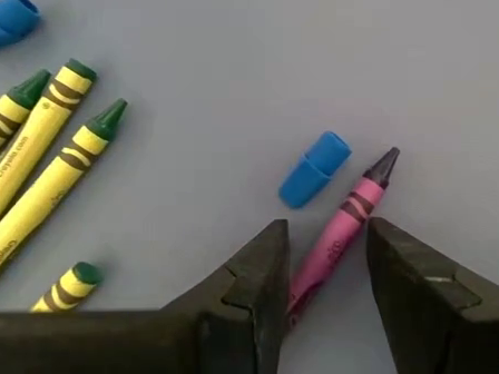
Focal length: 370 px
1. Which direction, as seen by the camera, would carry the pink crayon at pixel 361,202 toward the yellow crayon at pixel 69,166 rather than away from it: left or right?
left
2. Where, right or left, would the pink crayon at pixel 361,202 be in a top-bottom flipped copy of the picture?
right
